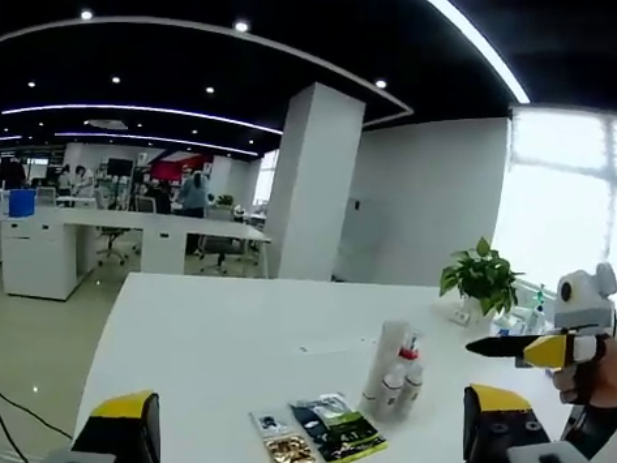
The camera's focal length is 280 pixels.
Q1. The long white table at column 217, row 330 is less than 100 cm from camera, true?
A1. Yes

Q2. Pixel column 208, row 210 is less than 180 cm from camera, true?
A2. No

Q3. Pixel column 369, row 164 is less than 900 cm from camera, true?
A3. Yes

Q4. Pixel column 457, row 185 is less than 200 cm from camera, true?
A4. No

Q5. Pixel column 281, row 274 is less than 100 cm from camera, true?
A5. No

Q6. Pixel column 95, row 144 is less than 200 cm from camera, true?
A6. No

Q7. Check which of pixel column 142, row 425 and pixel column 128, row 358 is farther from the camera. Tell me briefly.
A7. Looks like pixel column 128, row 358.

